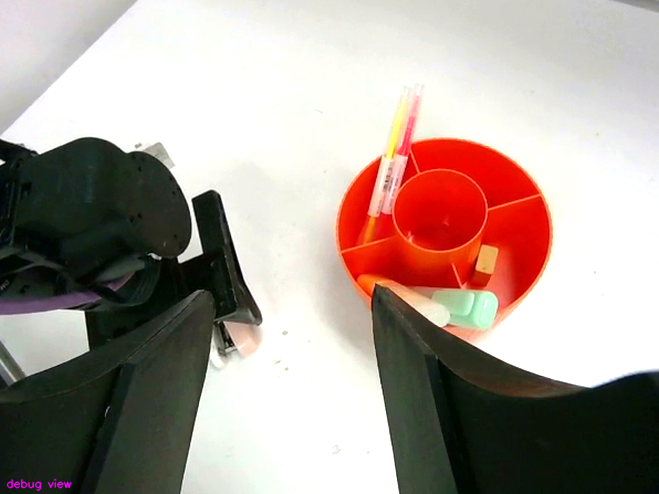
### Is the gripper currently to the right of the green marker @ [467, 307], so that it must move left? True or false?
False

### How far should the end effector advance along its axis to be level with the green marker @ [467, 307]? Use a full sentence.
Along where the gripper points, the separation between its tips and the green marker @ [467, 307] is 5.3 centimetres.

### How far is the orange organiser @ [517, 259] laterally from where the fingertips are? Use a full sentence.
For the fingers to line up with the orange organiser @ [517, 259], the hand should shift 16.6 centimetres right.

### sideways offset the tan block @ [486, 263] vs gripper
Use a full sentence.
Taken left-right from the claw, the tan block @ [486, 263] is located 14.0 centimetres right.

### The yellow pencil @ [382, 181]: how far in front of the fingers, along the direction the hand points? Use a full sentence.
The fingertips would draw even with the yellow pencil @ [382, 181] after a forward move of 17.5 centimetres.

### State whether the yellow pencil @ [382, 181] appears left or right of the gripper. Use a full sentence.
Relative to the end effector, the yellow pencil @ [382, 181] falls on the right.

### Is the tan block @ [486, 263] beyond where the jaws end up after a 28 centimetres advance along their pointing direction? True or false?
False

